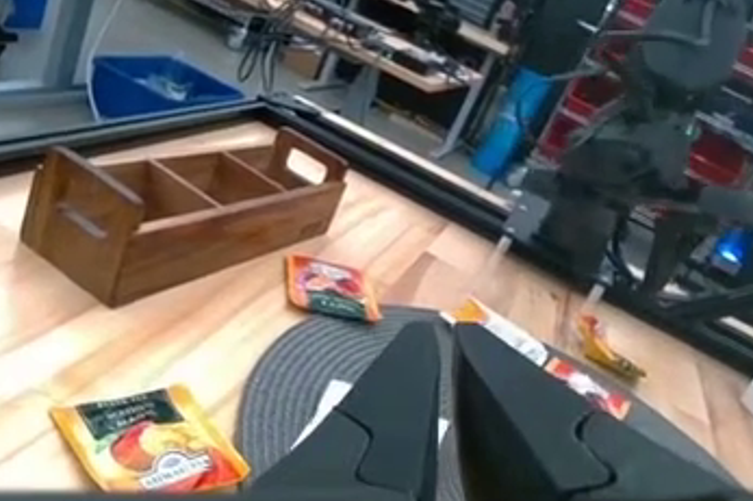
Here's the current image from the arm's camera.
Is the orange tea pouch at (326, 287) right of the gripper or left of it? left
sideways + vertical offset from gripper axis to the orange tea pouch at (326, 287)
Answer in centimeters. 5.2cm left; 14.9cm down
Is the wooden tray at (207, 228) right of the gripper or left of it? left
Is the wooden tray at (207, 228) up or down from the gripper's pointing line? down
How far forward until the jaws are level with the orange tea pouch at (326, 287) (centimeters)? 36.0cm
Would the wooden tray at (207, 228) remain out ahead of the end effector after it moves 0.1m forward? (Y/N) Y
